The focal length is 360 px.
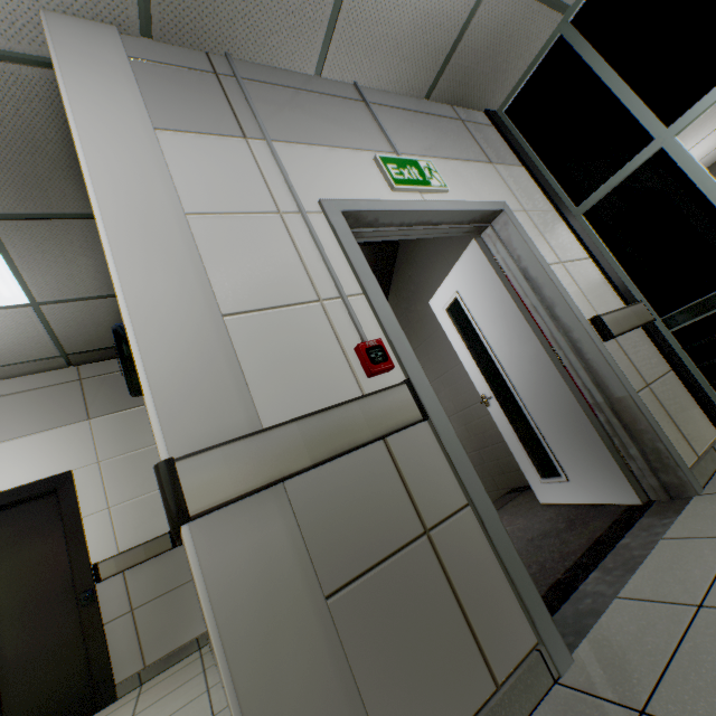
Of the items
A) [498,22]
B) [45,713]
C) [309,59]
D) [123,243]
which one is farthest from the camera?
[45,713]

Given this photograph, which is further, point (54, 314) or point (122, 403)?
point (122, 403)

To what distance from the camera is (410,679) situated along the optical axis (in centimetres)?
106

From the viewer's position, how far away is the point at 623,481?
225 centimetres

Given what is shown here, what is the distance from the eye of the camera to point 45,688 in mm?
3100

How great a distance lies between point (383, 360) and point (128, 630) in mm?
3912

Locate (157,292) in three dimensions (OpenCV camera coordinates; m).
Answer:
(-0.70, -0.23, 1.25)

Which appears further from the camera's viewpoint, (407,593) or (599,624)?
(599,624)

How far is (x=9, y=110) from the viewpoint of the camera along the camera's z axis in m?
1.88

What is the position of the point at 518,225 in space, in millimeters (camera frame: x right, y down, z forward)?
(1140, -942, 2543)

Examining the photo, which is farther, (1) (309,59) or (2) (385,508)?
(1) (309,59)

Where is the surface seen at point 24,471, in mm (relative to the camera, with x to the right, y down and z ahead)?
(-3340, 1136, 3580)

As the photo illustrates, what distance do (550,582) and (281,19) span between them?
11.0 ft

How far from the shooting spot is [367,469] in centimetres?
130

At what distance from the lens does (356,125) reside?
2307 millimetres

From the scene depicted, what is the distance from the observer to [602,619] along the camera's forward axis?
4.61 feet

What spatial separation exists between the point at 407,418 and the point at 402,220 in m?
1.30

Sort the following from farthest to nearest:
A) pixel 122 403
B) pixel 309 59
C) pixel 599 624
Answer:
pixel 122 403
pixel 309 59
pixel 599 624

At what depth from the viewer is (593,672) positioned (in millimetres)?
1184

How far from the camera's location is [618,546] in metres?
1.87

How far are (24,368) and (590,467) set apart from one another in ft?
17.6

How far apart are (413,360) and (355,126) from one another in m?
1.67

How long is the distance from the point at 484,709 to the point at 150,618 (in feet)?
12.1
